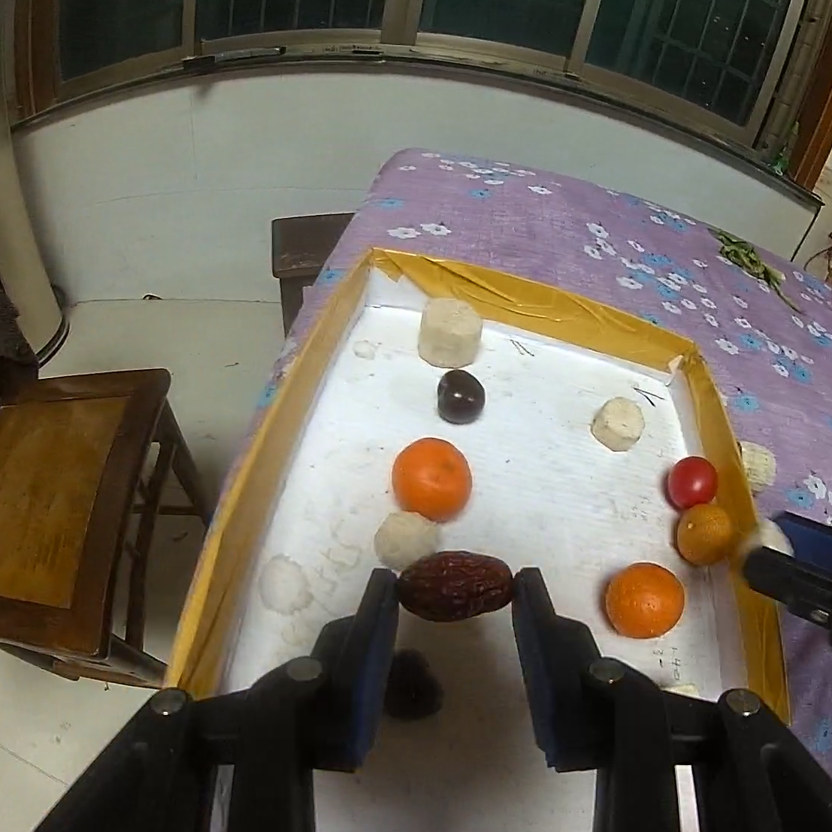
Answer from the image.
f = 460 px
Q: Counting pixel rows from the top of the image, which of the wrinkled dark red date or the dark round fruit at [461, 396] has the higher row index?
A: The wrinkled dark red date.
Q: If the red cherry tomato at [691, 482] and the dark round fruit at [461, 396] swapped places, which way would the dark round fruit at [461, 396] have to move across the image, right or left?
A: Right.
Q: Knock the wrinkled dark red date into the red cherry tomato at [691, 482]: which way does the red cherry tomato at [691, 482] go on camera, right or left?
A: Right.
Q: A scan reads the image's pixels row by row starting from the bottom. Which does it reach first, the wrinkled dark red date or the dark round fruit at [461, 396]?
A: The wrinkled dark red date.
